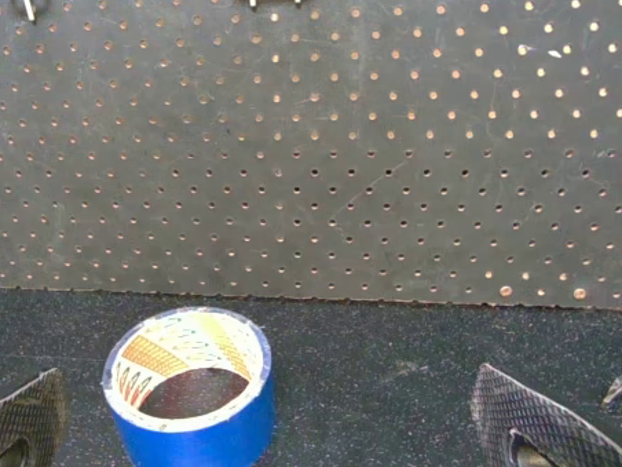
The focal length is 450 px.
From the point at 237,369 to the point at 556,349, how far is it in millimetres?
217

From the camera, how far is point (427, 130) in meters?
0.31

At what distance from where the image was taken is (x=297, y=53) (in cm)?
29.5

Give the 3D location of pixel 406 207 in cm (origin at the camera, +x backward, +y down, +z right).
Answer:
(-33.2, -1.9, 6.8)

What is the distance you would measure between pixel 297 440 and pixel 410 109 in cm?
21.8

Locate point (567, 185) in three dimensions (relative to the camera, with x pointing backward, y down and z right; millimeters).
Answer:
(-319, -32, 171)

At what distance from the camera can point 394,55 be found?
293 millimetres

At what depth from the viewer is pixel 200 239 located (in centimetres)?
35.3

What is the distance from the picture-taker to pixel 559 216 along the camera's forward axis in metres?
0.33

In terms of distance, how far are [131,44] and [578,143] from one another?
11.98 inches

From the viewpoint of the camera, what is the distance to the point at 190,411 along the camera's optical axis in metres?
0.27

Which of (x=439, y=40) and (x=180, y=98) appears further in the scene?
(x=180, y=98)

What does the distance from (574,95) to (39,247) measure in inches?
16.29

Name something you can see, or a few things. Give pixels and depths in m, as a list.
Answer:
- pegboard [383,146]: 0.316 m

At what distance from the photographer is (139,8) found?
289 mm

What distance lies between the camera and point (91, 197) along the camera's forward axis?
1.129 ft

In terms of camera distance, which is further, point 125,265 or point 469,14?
point 125,265

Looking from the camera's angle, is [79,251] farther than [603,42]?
Yes
